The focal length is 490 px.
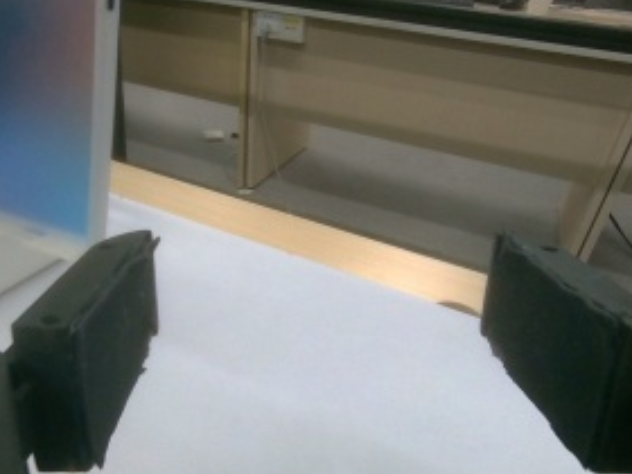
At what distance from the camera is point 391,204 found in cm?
202.8

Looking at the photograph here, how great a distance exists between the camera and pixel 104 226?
19.0cm

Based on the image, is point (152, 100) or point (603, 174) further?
point (152, 100)

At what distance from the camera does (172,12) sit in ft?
5.697

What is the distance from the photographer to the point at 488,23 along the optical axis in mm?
994

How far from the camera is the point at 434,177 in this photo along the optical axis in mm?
2302

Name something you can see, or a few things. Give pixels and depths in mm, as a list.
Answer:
- case [25, 104]: 176 mm

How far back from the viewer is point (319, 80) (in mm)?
1685

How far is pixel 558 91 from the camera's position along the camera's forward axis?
1448 millimetres

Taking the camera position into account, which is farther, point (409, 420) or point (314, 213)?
point (314, 213)

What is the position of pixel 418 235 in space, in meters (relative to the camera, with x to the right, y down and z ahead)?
(0.372, -0.005, 1.838)

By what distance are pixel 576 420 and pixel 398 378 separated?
26.3cm

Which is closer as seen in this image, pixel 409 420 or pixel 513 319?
pixel 513 319

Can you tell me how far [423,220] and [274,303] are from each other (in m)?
1.628

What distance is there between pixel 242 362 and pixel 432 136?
1.448 metres

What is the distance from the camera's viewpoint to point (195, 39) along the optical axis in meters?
1.762

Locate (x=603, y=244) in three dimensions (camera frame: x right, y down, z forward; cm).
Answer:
(104.1, 2.7, 186.5)

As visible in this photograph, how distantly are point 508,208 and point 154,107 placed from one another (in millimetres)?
1933
